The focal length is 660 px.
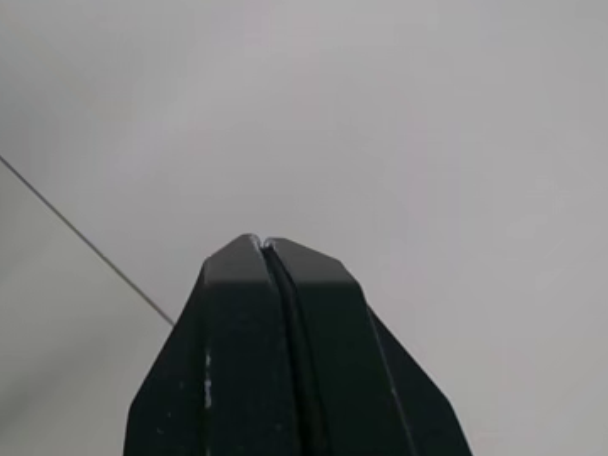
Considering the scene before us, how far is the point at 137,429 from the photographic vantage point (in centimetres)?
6.2

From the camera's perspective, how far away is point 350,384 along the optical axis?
66 mm

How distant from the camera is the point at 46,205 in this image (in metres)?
0.234

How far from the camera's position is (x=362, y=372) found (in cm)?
6.7

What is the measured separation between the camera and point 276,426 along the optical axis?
6.0cm

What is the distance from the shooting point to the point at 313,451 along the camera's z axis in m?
0.061

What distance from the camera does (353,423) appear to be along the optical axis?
0.062 meters
